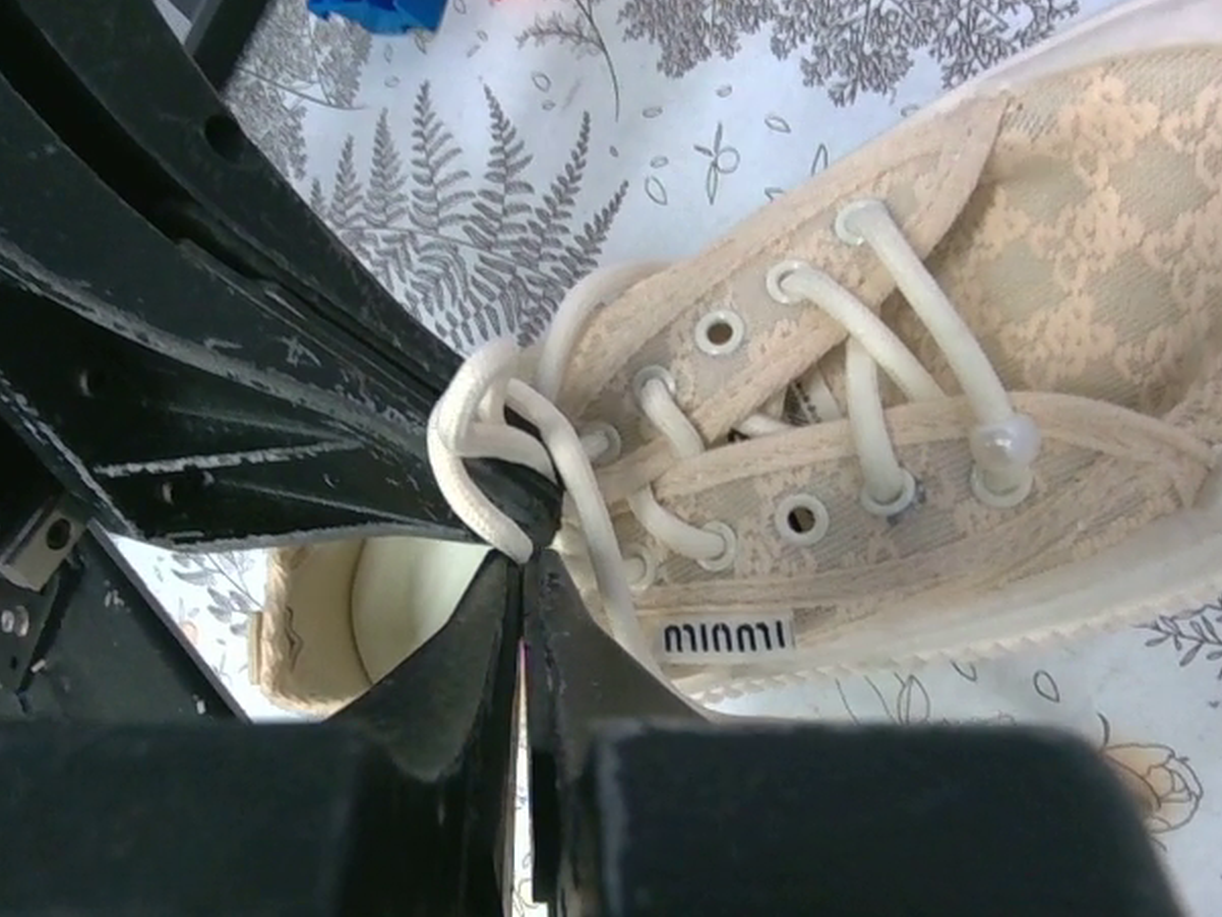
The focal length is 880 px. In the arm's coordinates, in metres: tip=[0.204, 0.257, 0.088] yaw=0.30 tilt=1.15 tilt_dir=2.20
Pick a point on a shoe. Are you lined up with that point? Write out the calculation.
Shoe: at (960, 423)
Spot straight below the gripper: (729, 578)
Error right in the image ≈ 0.065 m
Error up in the image ≈ 0.022 m
Image right, in the arm's axes = (cos(yaw), sin(yaw)) = (cos(0.30), sin(0.30)) = (0.955, 0.296)
Image up, in the arm's axes = (-sin(yaw), cos(yaw)) = (-0.296, 0.955)
Move = error right * image right + error up * image up = 0.065 * (0.955, 0.296) + 0.022 * (-0.296, 0.955) = (0.056, 0.040) m
New position = tip + move = (0.204, 0.257) + (0.056, 0.040) = (0.260, 0.297) m
Distance to move = sqrt(0.056^2 + 0.040^2) = 0.069 m
Lined up (within 0.02 m)? 0.069 >= 0.02, so no
